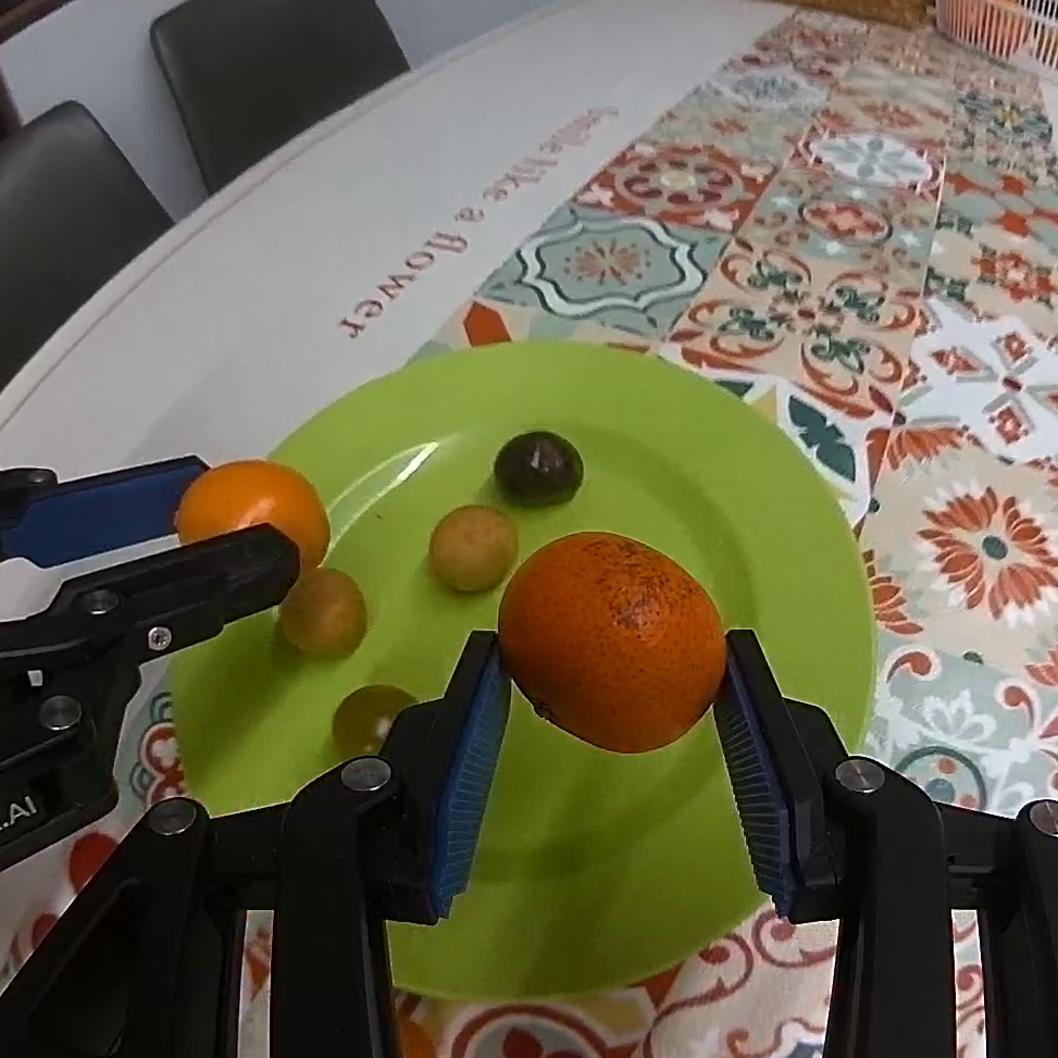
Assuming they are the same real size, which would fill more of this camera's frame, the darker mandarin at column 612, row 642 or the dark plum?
the darker mandarin
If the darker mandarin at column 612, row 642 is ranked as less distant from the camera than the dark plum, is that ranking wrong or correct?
correct
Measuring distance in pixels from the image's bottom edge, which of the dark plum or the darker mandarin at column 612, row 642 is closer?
the darker mandarin
